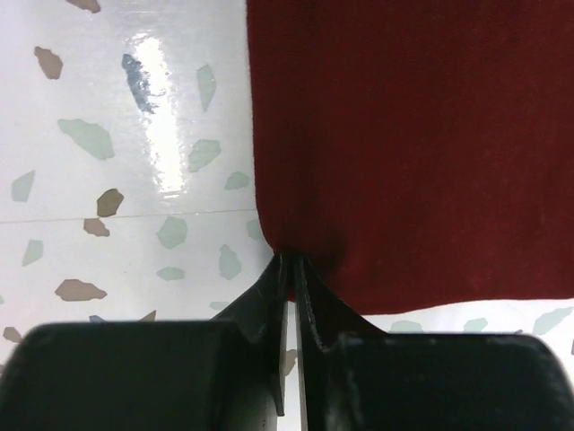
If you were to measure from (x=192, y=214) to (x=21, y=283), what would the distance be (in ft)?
0.267

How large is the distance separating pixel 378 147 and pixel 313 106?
0.029 metres

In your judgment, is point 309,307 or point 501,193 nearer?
point 309,307

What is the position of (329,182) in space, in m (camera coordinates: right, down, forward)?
(0.014, -0.015, 0.136)

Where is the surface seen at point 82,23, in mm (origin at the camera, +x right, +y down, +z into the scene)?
(-68, -63, 112)

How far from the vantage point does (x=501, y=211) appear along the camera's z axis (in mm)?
143

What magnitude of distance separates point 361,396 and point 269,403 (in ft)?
0.125

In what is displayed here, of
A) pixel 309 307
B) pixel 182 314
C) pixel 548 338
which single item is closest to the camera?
pixel 309 307

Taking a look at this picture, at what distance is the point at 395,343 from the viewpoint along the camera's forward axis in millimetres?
33

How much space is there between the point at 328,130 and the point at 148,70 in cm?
6.5

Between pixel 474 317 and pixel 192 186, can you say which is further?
pixel 474 317

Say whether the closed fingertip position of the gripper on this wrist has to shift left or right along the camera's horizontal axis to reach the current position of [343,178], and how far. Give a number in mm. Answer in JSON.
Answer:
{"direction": "right", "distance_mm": 20}

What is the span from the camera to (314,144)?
0.426 feet

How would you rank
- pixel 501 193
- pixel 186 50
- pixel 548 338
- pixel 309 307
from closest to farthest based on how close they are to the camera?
pixel 309 307
pixel 186 50
pixel 501 193
pixel 548 338

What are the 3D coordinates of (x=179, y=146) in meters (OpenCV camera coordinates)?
(-0.042, -0.027, 0.130)

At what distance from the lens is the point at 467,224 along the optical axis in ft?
0.475

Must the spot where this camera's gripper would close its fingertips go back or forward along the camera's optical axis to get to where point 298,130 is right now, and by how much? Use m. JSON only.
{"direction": "back", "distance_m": 0.021}

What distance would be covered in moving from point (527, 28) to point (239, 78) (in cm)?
9.9

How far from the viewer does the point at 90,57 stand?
0.379 ft

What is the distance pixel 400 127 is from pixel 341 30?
39mm

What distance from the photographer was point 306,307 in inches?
3.55

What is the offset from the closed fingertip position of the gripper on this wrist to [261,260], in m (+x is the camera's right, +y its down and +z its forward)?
(-0.013, -0.001, 0.004)

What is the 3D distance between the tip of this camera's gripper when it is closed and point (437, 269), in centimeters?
6.3

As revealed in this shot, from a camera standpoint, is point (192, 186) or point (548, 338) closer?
point (192, 186)

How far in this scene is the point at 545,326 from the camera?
0.182 metres

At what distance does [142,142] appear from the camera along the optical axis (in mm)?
128

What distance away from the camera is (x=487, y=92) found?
12.5 centimetres
